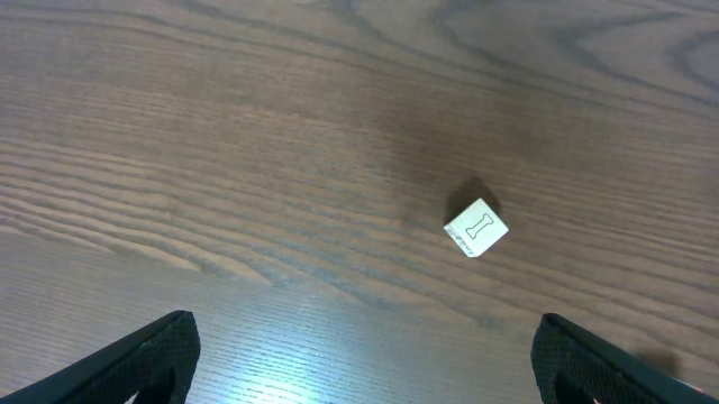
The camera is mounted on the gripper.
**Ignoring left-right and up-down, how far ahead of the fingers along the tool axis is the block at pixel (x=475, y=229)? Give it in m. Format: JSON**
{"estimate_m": 0.151}

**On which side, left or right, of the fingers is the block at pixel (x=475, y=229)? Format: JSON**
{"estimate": "right"}

